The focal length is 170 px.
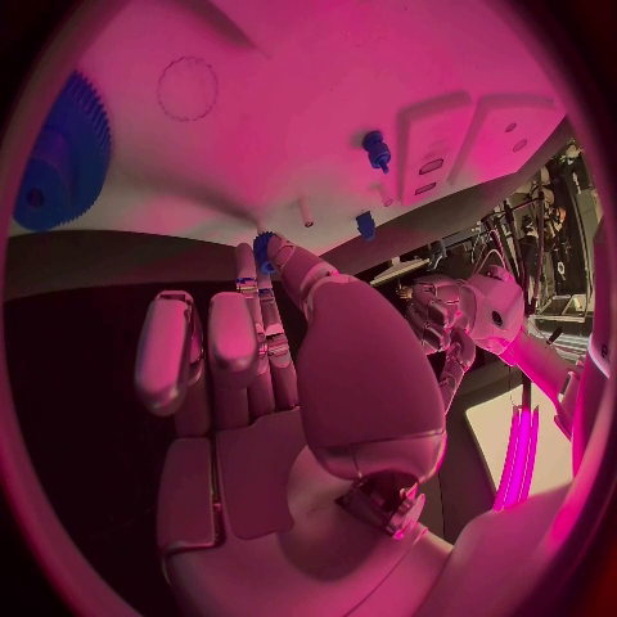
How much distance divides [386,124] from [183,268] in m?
0.21

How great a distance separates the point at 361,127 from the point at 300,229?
107 millimetres

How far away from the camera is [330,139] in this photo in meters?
0.08

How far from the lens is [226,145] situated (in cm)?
6.4

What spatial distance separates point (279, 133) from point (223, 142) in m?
0.03

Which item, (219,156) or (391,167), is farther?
(391,167)

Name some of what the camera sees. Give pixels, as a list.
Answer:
- small blue gear (264,248)

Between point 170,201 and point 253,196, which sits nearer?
point 170,201

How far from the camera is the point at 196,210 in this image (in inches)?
3.70

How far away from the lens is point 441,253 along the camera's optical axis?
1.07 metres

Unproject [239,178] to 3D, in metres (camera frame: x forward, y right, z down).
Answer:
(0.086, -0.037, -0.060)

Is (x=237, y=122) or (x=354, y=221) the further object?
(x=354, y=221)

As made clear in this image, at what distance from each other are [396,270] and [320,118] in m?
1.61

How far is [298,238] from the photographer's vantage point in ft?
0.63

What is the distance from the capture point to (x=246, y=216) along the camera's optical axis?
123mm

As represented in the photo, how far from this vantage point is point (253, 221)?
134mm

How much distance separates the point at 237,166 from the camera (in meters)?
0.08

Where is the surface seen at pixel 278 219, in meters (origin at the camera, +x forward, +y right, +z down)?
(0.142, -0.022, -0.062)
